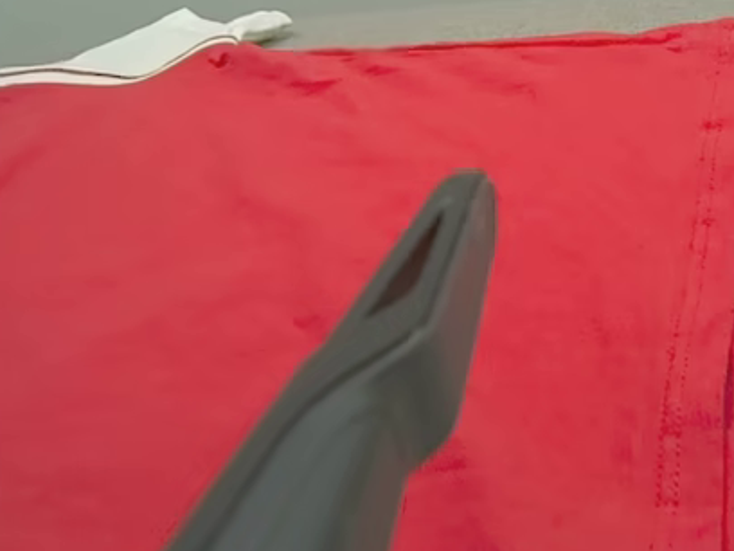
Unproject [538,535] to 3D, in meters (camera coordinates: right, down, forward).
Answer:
(0.040, 0.061, 0.217)

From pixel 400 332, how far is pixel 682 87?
29.2 cm

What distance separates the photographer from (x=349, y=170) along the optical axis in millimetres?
362

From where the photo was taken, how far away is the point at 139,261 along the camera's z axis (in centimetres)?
35.7

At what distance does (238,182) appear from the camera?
377 mm

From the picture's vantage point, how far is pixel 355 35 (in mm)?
497

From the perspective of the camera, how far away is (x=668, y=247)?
0.892 ft

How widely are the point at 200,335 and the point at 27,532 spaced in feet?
0.225

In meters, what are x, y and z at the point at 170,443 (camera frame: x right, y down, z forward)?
(-0.052, 0.046, 0.287)

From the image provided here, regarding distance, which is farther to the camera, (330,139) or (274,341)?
(330,139)

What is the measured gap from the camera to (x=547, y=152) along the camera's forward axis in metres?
0.334

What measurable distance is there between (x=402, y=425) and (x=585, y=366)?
0.177 meters

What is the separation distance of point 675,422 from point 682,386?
0.034 feet

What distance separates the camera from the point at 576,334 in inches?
10.23

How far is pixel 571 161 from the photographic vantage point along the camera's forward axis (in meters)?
0.323

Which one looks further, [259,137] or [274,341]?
[259,137]
